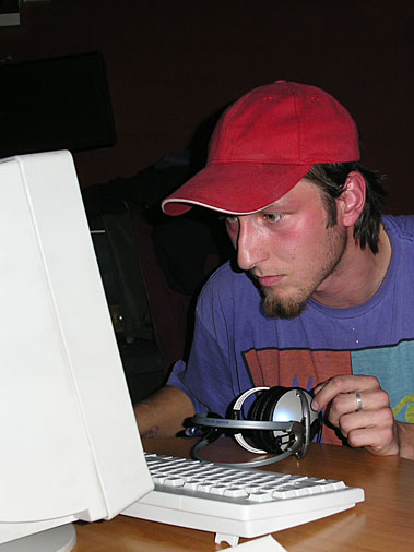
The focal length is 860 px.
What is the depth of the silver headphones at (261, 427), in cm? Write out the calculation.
Endpoints: (191, 449), (321, 421)
True span ≈ 17.0 cm
Span in pixels = √((321 - 191)² + (449 - 421)²) = 133 px
Depth = focal length × true span / span in pixels = 860 × 17.0 / 133 = 109.9 cm
